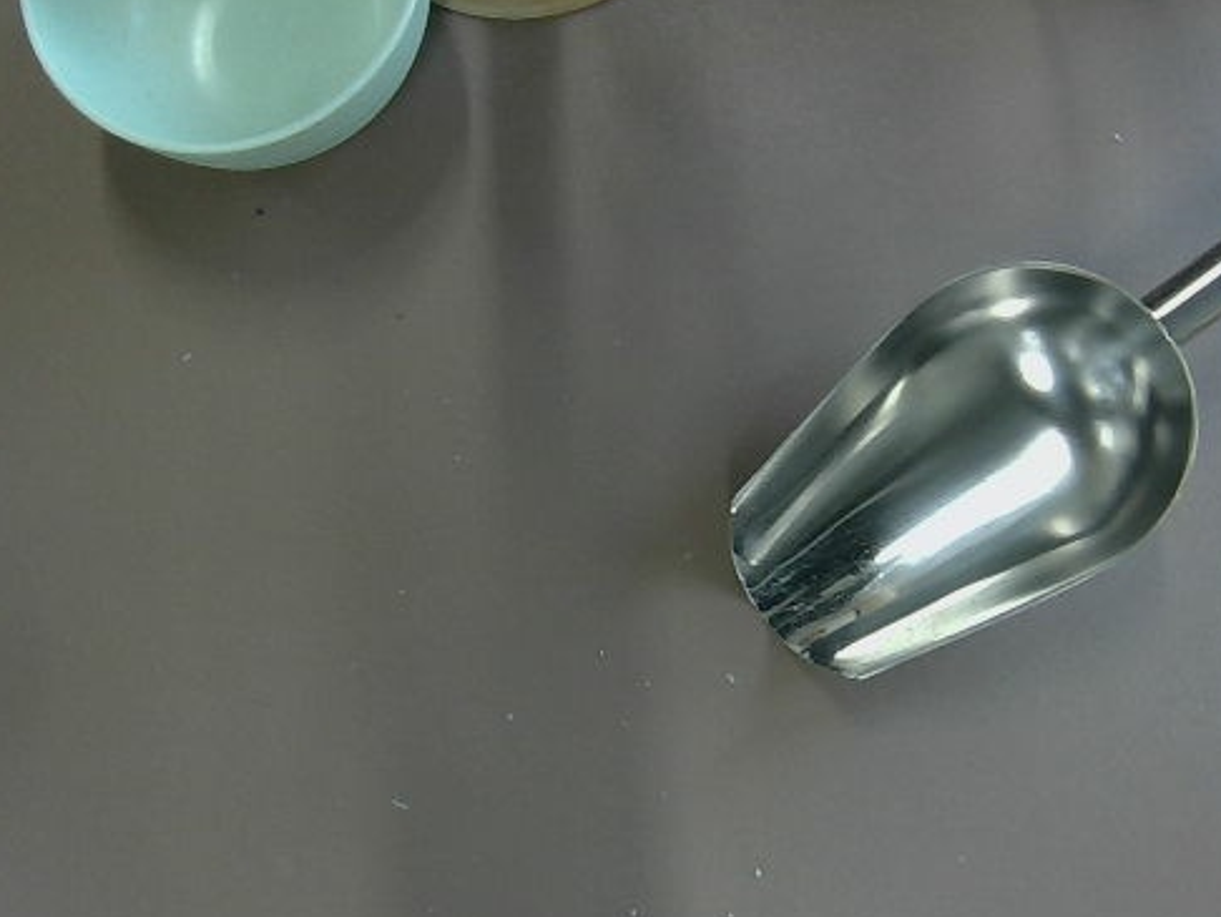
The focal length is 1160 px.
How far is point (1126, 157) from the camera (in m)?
0.395
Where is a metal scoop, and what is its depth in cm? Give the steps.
Pixel: (1008, 440)
Edge pixels: (1008, 267), (1187, 472)
Apparent span = sqrt((1187 - 1008)^2 + (472 - 267)^2) = 272 px
Real span ≈ 8.1 cm
Depth = focal length * real span / apparent span = 1160 * 8.1 / 272 = 34.5 cm
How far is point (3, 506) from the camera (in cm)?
41.3
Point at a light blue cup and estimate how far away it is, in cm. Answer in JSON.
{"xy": [237, 38], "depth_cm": 41.6}
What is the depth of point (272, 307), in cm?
41.4
